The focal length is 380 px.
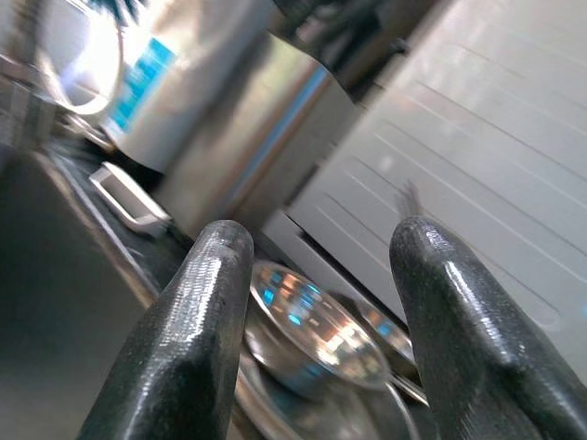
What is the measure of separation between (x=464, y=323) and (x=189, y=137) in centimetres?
37.6

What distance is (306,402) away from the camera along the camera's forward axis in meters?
0.284

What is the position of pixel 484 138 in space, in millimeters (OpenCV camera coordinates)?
(286, -122, 550)

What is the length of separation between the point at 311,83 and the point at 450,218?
32.3cm

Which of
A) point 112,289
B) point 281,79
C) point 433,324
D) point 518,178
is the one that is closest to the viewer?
point 433,324

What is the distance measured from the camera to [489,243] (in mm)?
536

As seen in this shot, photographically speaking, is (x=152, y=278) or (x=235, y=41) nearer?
(x=152, y=278)

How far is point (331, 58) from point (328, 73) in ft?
0.201

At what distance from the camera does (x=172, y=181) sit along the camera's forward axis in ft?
1.282

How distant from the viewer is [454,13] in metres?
0.585

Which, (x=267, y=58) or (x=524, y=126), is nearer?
(x=267, y=58)

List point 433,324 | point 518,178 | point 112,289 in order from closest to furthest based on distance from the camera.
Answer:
point 433,324 < point 112,289 < point 518,178

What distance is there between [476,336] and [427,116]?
583 mm

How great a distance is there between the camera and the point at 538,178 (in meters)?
0.520

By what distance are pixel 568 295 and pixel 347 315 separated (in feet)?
1.171

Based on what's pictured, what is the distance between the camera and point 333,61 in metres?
0.404

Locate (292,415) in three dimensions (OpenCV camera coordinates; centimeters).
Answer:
(-0.1, 13.9, 26.1)

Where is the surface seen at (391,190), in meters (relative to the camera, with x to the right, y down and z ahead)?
(0.155, -0.047, 0.588)

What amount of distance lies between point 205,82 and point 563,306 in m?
0.538

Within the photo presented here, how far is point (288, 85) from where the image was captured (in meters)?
0.361

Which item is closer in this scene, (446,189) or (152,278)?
(152,278)

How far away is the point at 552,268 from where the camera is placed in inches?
19.91

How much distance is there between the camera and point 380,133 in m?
0.603
